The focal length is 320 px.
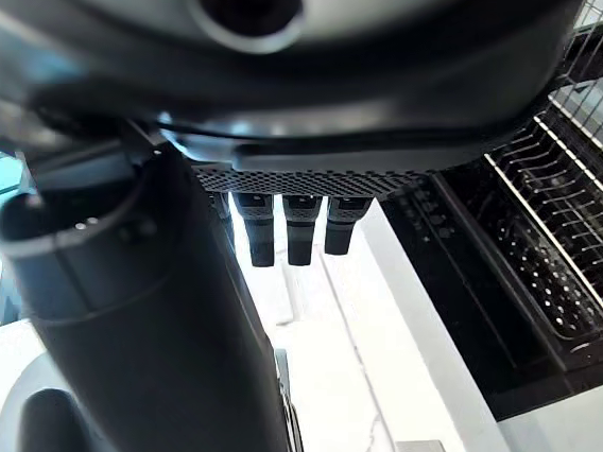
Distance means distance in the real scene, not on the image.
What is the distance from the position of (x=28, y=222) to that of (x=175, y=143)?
1.02 inches

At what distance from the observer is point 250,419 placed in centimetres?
7.3

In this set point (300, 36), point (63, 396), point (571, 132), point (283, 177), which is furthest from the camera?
point (571, 132)

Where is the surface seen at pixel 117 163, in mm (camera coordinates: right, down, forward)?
(-29, -10, 51)

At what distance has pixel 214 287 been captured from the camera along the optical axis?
0.06m

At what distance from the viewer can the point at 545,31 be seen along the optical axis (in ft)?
0.15

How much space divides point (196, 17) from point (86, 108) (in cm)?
2.1

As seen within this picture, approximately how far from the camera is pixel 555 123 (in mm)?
548

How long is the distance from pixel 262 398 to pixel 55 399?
0.10 metres

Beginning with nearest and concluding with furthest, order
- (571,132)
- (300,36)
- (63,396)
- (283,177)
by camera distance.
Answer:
(300,36)
(283,177)
(63,396)
(571,132)

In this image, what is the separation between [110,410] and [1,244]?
1.39 inches

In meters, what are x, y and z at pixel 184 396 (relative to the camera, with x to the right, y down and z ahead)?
(-0.024, 0.034, 0.061)

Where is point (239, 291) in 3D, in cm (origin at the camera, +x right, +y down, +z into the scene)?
(-1.4, 1.5, 7.3)

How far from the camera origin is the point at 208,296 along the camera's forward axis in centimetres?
6.2

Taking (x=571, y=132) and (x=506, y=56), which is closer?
(x=506, y=56)

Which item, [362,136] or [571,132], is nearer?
[362,136]

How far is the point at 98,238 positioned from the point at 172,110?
2.2 centimetres

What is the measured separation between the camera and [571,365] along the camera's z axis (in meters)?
0.37

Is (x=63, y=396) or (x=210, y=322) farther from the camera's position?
(x=63, y=396)

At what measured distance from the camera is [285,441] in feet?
0.29

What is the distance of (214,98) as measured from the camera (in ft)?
0.16

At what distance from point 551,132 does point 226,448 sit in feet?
2.18

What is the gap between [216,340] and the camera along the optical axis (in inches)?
2.50
